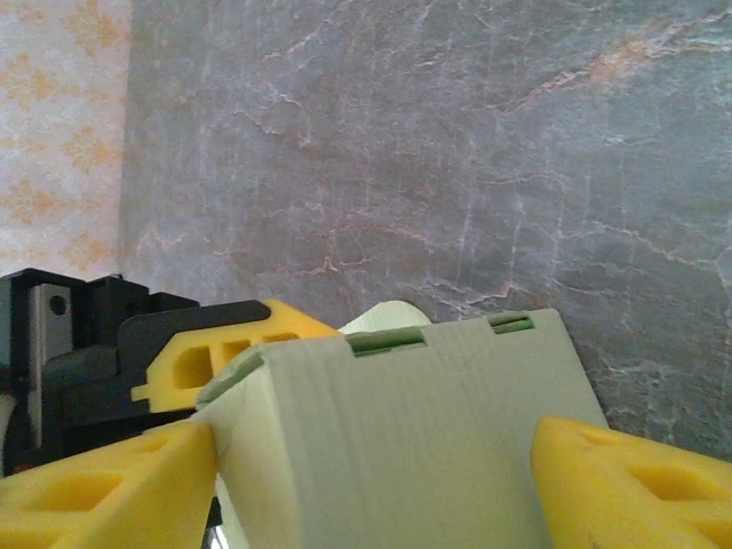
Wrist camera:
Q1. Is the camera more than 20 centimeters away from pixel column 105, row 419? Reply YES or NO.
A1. NO

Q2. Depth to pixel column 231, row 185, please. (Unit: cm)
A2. 31.5 centimeters

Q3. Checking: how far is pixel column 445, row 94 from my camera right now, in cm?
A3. 16.7 centimeters

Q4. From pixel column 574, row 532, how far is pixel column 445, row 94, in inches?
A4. 5.7 inches

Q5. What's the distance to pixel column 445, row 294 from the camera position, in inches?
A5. 6.8 inches

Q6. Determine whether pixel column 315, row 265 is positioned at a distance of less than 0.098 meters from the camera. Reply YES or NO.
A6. NO

